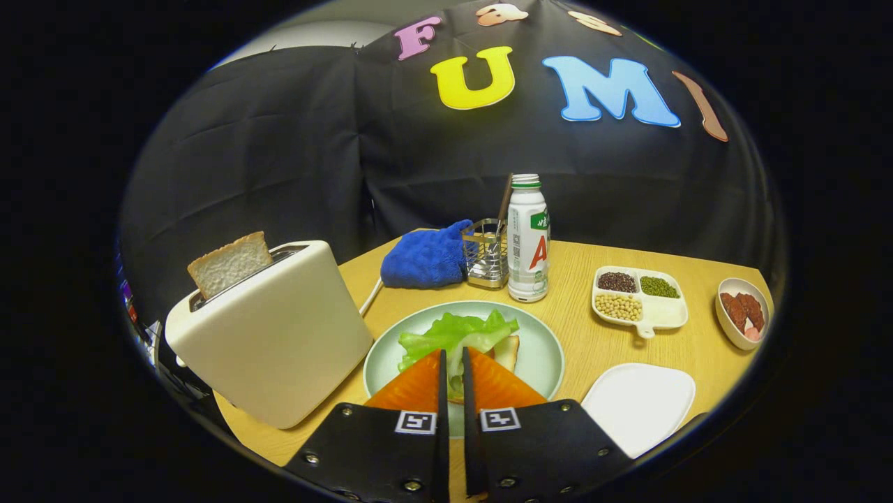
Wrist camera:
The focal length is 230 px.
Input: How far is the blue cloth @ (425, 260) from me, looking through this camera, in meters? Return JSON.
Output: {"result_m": 0.424}
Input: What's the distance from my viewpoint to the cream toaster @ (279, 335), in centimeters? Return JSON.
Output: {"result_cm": 14.6}
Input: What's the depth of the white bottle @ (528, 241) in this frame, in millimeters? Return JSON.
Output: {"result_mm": 292}
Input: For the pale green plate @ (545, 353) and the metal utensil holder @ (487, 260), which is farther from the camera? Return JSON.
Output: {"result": "metal utensil holder"}
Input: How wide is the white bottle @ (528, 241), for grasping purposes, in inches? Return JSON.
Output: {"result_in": 2.3}
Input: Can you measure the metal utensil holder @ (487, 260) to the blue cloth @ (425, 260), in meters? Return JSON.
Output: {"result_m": 0.116}
